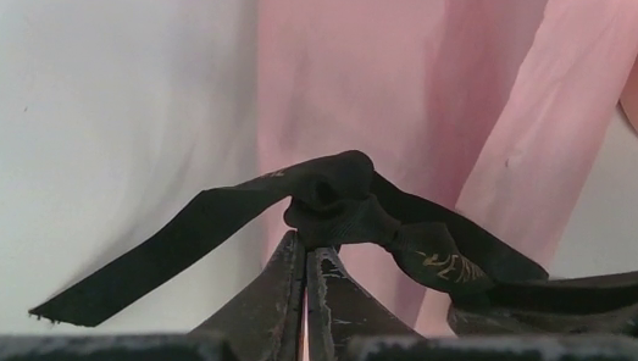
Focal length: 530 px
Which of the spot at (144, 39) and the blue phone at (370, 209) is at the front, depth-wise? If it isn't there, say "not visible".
not visible
How far is the spot at (33, 98) from where the picture was taken?
I'd say 0.290m.
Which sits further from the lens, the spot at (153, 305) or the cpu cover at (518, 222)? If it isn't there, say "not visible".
not visible
Give a pixel on the black ribbon, and its distance along the optical axis in metres. If it isn't there, say "not visible".
(347, 198), 0.153m
Compute the depth of the spot at (128, 73) in camera coordinates.
It's about 0.310m away.
